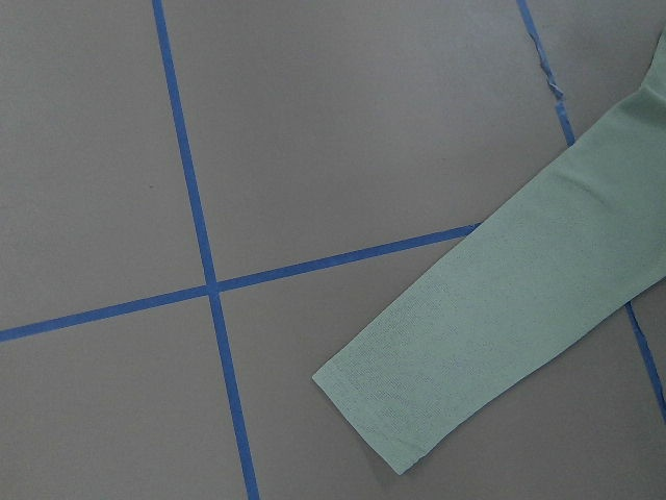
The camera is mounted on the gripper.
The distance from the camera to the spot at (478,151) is 0.51 m.
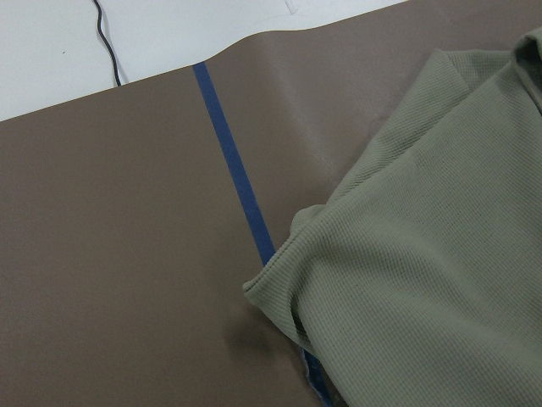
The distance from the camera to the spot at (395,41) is 0.31 m.
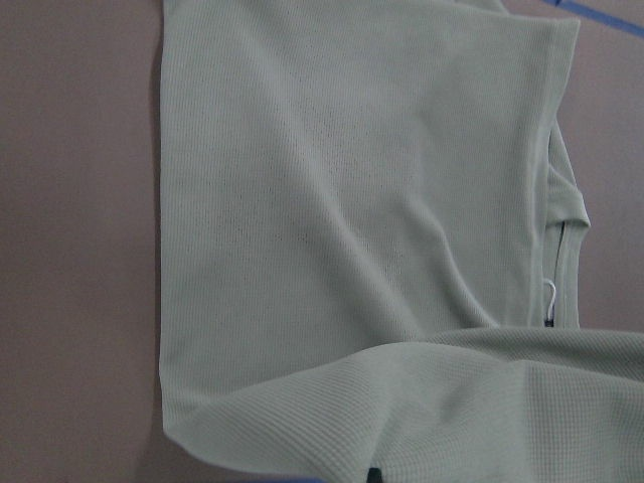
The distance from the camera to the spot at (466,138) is 0.38 m.
